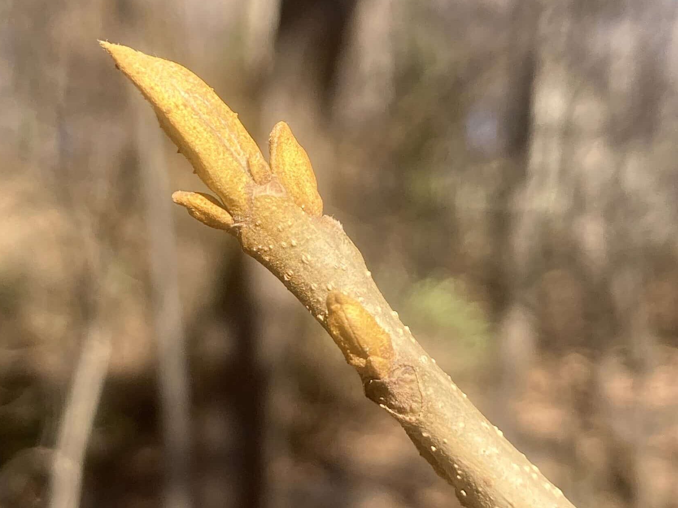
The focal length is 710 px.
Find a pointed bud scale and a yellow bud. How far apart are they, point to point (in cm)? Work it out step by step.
Pointed bud scale: at (197, 124), depth ≈ 4.6 cm
Yellow bud: at (294, 170), depth ≈ 5.0 cm
Difference in the image plane ≈ 0.7 cm
Depth difference = 5.0 - 4.6 = 0.4 cm
Straight-line distance = sqrt(difference in the image plane^2 + depth difference^2) = sqrt(0.7^2 + 0.4^2) = 0.8 cm
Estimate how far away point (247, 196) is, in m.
0.048
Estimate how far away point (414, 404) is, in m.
0.050
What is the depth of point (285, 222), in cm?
4.9
